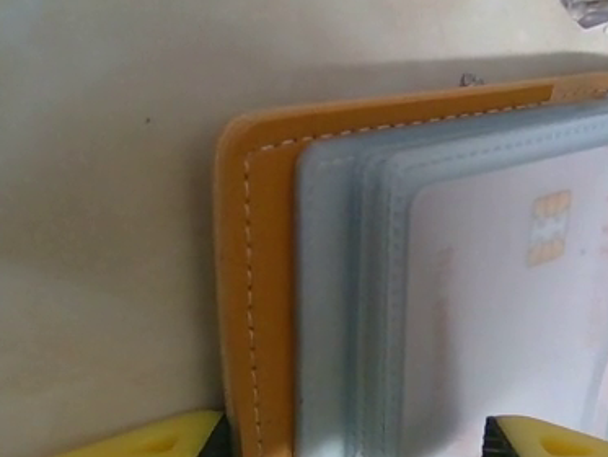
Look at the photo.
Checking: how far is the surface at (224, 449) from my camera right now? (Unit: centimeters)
8.7 cm
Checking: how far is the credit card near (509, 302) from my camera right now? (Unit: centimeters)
9.8 cm
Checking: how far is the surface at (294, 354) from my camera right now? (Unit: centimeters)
8.9 cm
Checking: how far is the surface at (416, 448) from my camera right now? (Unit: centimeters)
9.6 cm
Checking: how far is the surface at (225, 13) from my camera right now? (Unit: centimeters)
7.6 cm
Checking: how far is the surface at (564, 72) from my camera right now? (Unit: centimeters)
10.7 cm
